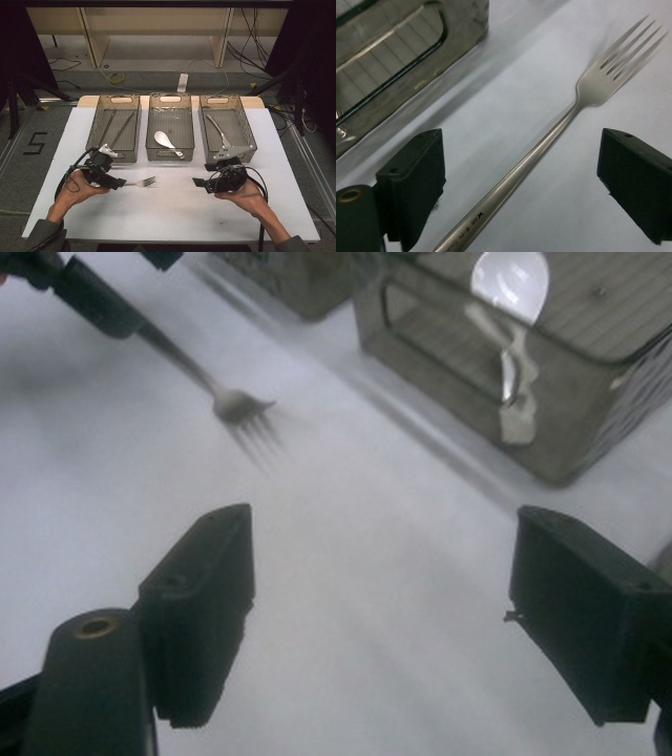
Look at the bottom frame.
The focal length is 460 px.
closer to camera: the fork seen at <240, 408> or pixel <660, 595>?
pixel <660, 595>
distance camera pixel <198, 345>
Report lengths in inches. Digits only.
12.1
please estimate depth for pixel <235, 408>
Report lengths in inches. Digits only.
10.6
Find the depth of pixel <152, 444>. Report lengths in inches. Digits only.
10.5
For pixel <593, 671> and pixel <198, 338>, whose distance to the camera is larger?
pixel <198, 338>
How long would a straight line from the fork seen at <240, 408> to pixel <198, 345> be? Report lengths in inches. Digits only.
2.9
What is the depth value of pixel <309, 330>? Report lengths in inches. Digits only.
11.7
